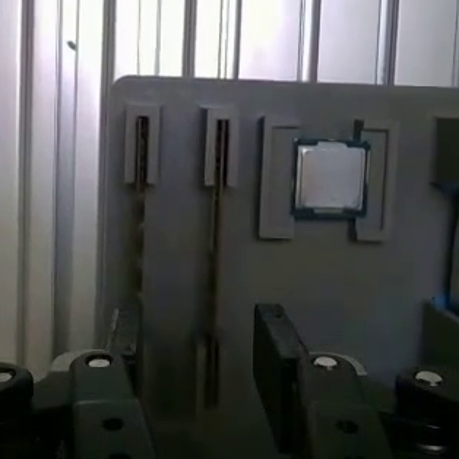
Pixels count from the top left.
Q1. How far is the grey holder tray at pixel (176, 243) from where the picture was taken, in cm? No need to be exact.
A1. Depth: 28 cm.

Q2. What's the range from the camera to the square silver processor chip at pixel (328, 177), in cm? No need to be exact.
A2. The square silver processor chip at pixel (328, 177) sits about 27 cm away.

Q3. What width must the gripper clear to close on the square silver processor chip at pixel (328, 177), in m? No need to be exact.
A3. I'd put it at 0.03 m.

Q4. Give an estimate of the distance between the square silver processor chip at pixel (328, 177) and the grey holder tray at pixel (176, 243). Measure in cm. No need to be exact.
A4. ~8 cm

